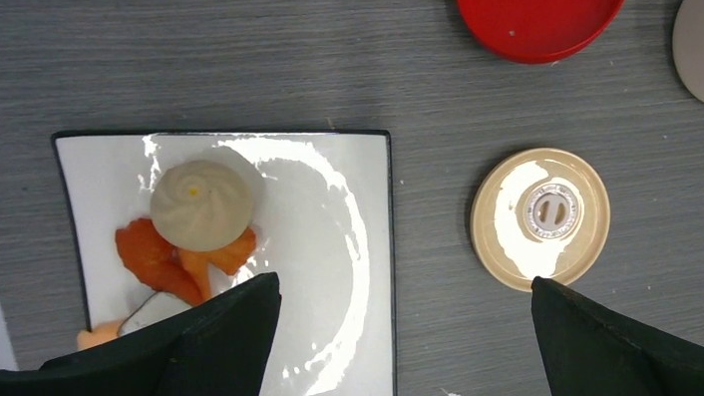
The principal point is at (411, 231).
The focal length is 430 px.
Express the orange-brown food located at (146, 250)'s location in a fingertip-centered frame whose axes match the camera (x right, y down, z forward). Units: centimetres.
-17.4, -0.5, 13.6
